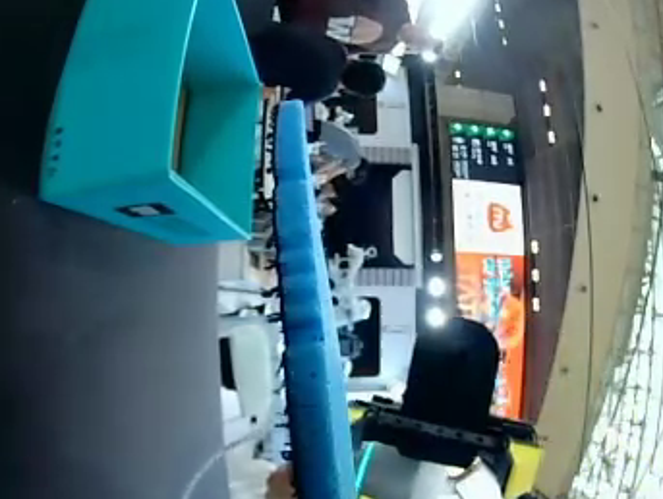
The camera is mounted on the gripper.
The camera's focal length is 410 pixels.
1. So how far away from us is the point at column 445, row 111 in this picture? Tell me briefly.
Roughly 6.6 m.
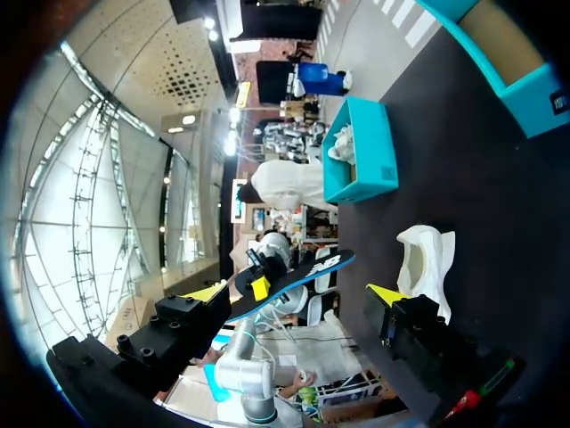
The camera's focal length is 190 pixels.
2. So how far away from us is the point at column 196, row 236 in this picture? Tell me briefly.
Roughly 6.5 m.
